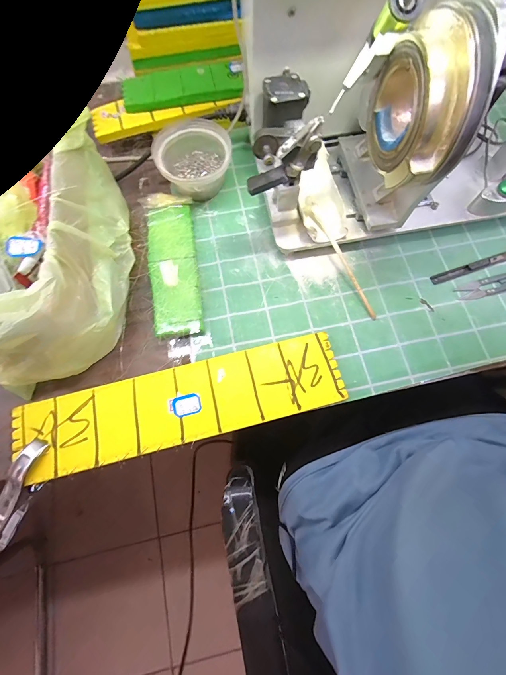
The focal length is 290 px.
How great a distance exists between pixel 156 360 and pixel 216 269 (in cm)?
13.6

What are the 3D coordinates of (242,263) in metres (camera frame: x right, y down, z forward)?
(-0.014, -0.096, 0.378)

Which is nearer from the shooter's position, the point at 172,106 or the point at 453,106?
the point at 453,106

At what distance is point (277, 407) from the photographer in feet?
1.01

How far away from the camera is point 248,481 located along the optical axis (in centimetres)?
34.4

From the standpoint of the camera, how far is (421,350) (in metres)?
0.34

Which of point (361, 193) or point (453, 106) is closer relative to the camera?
point (453, 106)

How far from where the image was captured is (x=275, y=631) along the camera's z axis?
0.961ft

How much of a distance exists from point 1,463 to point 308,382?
0.33 meters

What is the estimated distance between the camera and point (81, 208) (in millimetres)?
311

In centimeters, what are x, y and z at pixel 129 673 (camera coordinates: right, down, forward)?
(-33.0, 90.1, 78.1)

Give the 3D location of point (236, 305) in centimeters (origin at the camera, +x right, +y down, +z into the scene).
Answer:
(-2.0, -3.9, 35.7)

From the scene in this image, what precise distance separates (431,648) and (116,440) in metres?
0.30

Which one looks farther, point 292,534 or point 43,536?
point 43,536

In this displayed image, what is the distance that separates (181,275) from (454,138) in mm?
289

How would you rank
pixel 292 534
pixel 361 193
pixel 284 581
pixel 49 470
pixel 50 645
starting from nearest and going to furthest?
pixel 49 470
pixel 361 193
pixel 292 534
pixel 284 581
pixel 50 645

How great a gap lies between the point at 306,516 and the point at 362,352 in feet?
0.72

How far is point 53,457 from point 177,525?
0.76m

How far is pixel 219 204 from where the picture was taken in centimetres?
41.2

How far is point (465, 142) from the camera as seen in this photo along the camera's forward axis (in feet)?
0.76

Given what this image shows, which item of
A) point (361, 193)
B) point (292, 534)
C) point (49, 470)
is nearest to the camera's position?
point (49, 470)

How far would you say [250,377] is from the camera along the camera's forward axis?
0.32 m

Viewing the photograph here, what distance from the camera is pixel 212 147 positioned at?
0.40 meters
